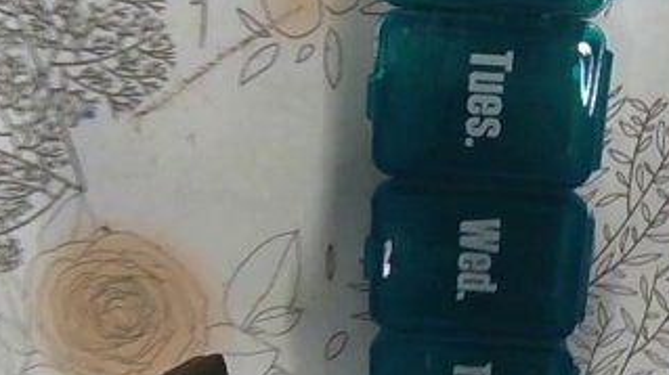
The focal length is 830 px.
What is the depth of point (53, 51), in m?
0.163
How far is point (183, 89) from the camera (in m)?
0.164
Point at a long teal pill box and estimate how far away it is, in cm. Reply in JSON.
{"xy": [479, 97], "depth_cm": 13.9}
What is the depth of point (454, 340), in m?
0.153
